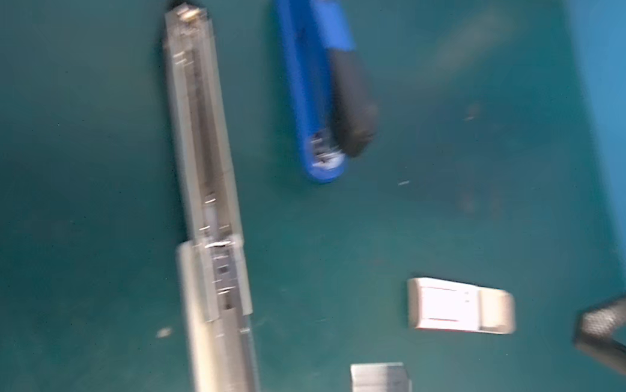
the spot at 253,45 depth value (cm) = 32
range the spot at 326,213 to the spot at 336,243 (cm) = 2
the spot at 326,213 z distance from camera (cm) = 31
the spot at 440,219 camera range (cm) = 37
depth at the spot at 504,12 (cm) = 53
est. distance the spot at 180,27 to the spot at 89,356 (cm) = 18
more distant: the spot at 89,356 or the spot at 180,27 = spot at 180,27
the spot at 504,12 / the spot at 440,219 distance (cm) = 31
